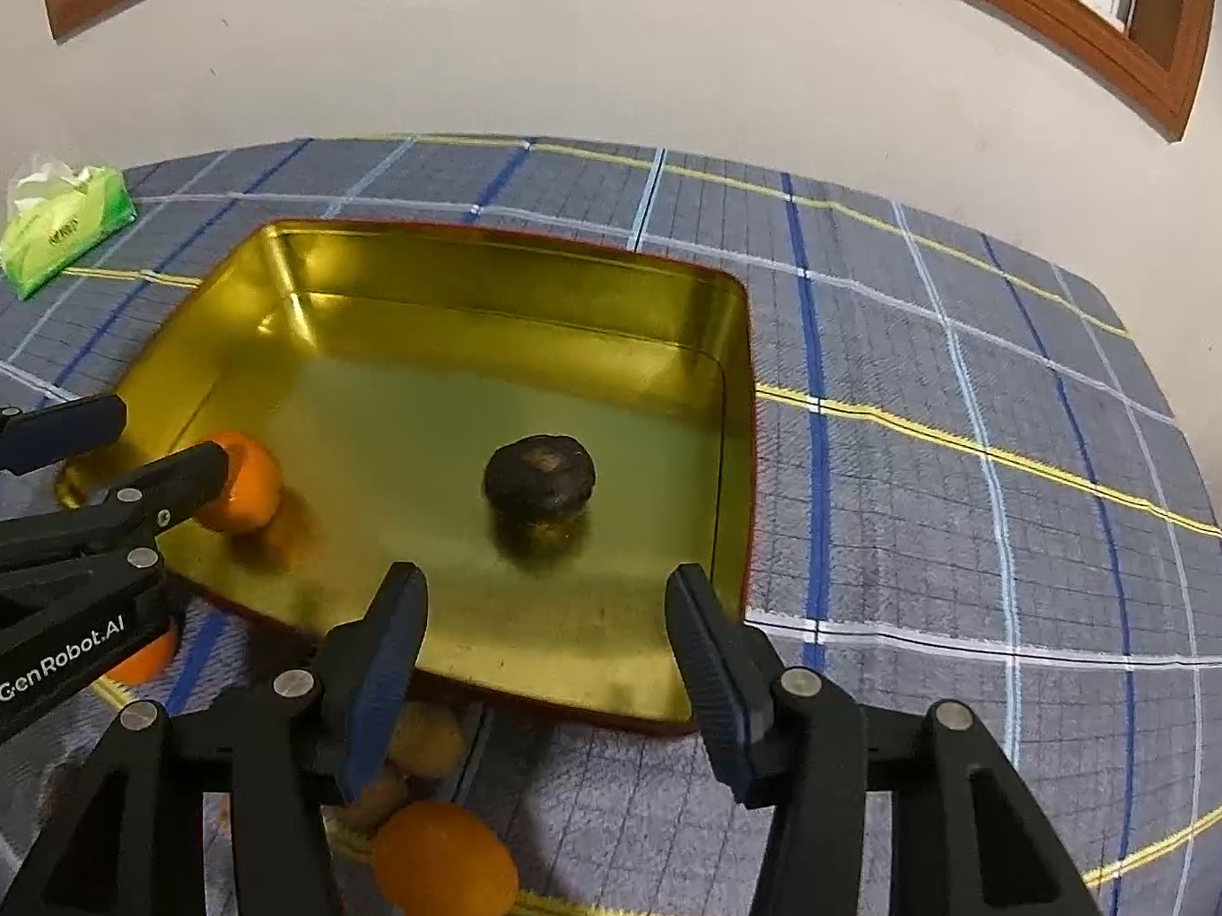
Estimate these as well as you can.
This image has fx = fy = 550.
Using the wrist camera's axes, express the position of the large orange seen at <246, 504> relative to the dark wrinkled fruit seen at <536, 479> as left/right, up/down and forward/back distances.
10.3 cm left, 1.1 cm down, 0.1 cm back
If someone slid the large orange seen at <246, 504> over to the gold tray seen at <380, 354>, would it travel up or down in the frame?
up
Is the dark wrinkled fruit seen at <536, 479> narrow enough to fit between gripper fingers opened all the way to 1.7 cm?
no
